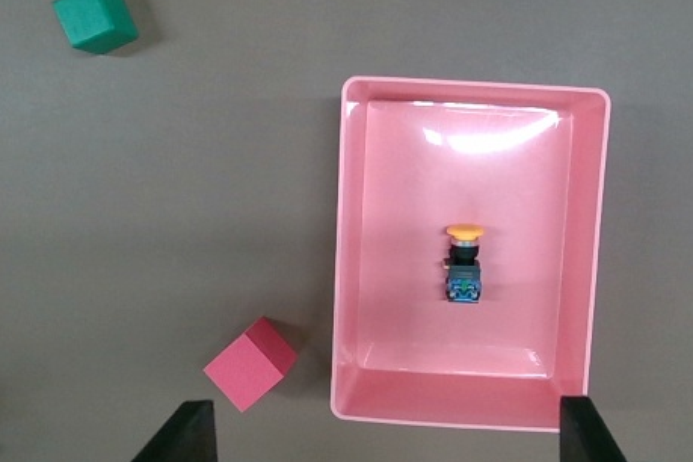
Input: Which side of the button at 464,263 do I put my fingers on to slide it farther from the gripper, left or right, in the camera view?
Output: left
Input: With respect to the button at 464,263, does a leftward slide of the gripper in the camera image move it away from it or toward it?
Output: away from it
